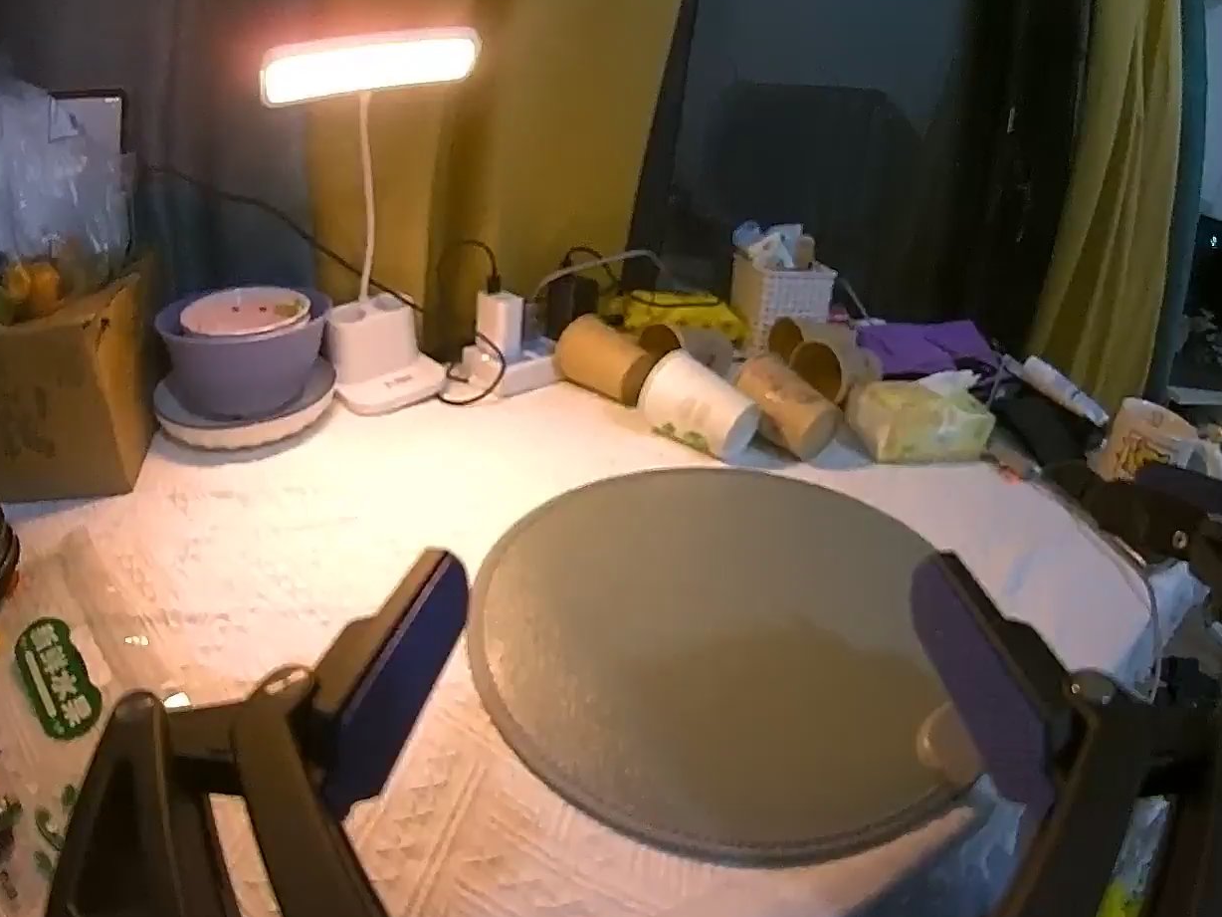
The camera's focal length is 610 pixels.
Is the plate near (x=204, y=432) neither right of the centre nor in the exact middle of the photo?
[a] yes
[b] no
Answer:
a
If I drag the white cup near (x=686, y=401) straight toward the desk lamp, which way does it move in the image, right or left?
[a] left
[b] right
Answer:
a
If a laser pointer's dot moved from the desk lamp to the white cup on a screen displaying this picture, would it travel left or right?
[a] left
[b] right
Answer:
b
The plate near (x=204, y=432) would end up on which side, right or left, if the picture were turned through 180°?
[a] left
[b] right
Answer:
b
